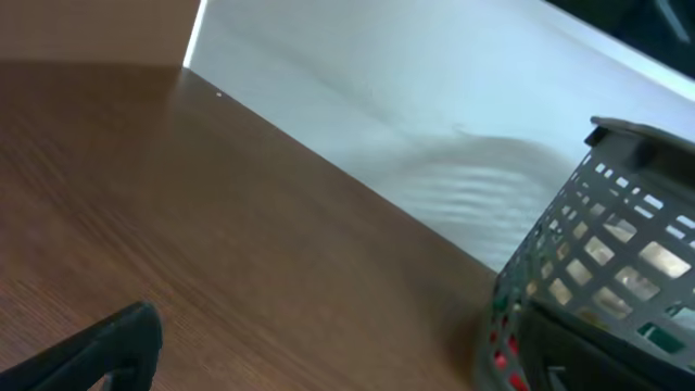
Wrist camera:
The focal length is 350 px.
I need the distance from the fingertips to the container at pixel (x=588, y=284).
a. 46 cm
b. 25 cm
Answer:
b.
